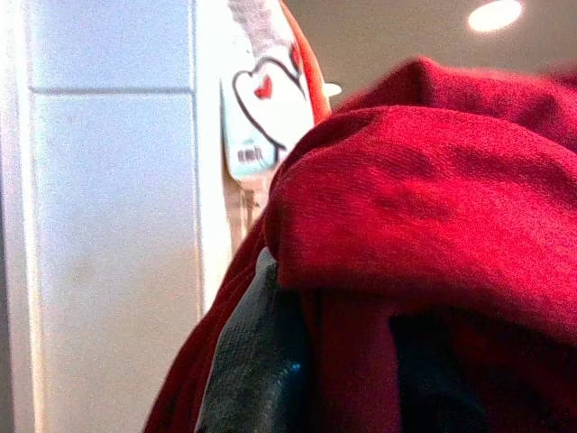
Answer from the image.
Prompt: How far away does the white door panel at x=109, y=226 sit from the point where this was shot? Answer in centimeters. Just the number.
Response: 28.5

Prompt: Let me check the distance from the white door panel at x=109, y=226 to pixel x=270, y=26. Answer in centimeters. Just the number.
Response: 22.6

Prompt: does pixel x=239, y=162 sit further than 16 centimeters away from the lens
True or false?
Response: True.

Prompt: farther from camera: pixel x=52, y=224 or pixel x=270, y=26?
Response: pixel x=270, y=26

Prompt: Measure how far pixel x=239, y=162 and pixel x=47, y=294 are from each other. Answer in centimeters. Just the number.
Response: 18.6

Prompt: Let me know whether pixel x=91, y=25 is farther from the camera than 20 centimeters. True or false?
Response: True.

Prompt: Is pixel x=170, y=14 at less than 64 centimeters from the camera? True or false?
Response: True.

